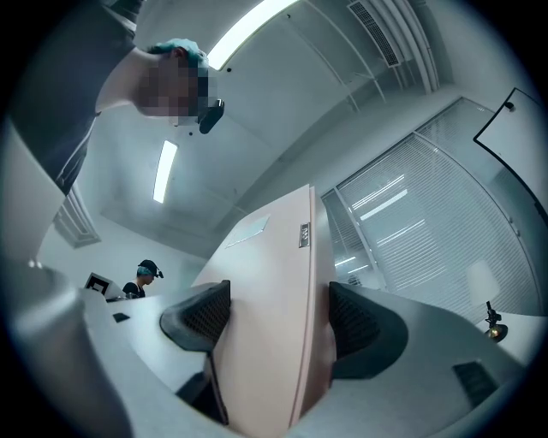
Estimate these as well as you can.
Next, the distance between the surface at <238, 183> and the surface at <233, 111>.
1.30 m

distance from camera to the surface at <360, 240>?
0.95 m

depth of the surface at <263, 184>
2.64 m

Is it the case that the surface at <238, 183> lies farther from the camera than the surface at <377, 145>?
yep

Would you say the surface at <233, 111> is behind the surface at <194, 191>, depth-wise, from the camera's view?
nope

